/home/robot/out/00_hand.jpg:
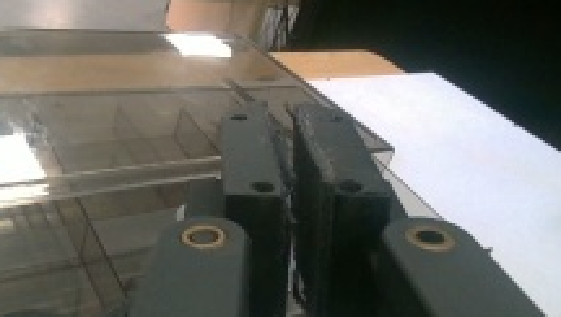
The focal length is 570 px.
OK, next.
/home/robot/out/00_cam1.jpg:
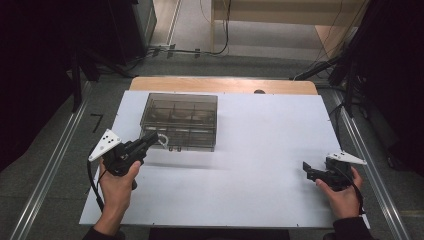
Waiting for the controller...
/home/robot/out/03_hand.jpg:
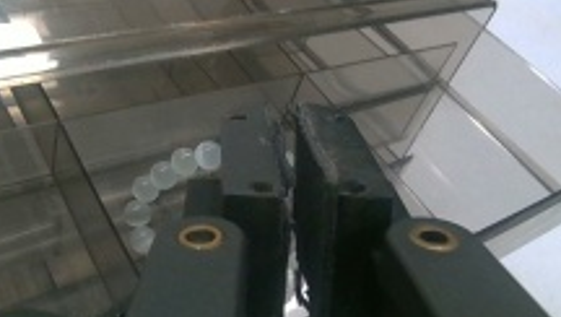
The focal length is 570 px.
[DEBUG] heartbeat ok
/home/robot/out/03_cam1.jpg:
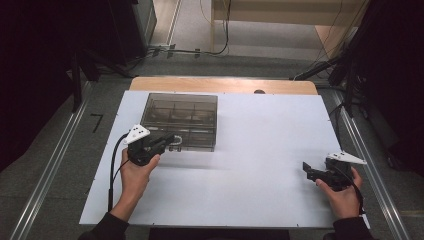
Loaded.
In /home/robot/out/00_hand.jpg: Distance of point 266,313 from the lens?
Approximately 8.7cm.
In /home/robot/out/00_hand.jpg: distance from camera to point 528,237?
Approximately 47.5cm.
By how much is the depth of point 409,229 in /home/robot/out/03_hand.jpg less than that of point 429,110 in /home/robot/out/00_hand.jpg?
58.8cm.
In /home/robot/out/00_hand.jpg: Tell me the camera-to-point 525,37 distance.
Approximately 125.6cm.
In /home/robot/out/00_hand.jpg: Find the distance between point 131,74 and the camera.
Approximately 26.7cm.
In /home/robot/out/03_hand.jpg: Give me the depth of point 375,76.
Approximately 18.9cm.
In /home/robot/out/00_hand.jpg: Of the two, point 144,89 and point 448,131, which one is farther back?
Point 448,131.
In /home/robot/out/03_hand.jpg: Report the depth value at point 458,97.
Approximately 20.7cm.
